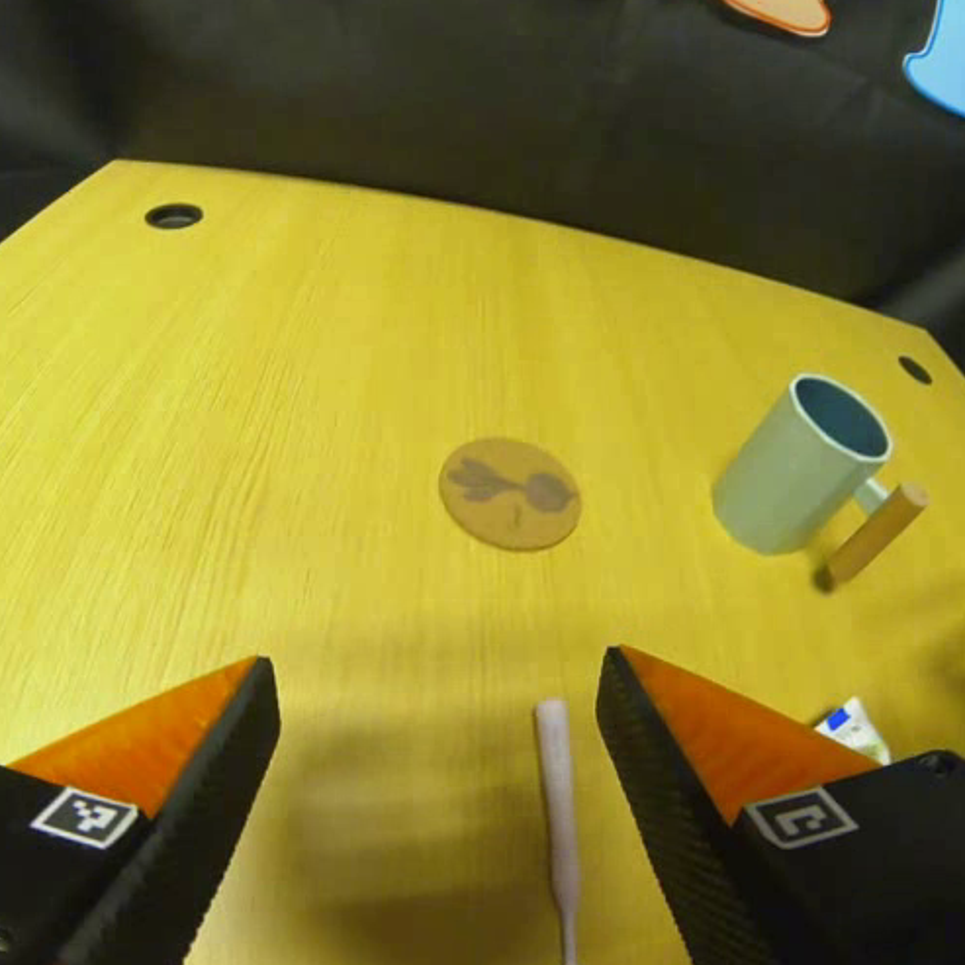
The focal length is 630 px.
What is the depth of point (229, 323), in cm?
41.5
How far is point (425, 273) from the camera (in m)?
0.528
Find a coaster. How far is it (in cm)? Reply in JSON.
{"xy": [509, 492], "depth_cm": 33.9}
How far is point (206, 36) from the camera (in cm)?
51.1
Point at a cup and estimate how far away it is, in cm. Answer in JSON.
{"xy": [799, 460], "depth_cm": 29.7}
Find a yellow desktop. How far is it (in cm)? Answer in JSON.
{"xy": [210, 476], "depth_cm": 31.1}
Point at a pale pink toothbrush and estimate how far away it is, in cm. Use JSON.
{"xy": [558, 836], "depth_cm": 19.4}
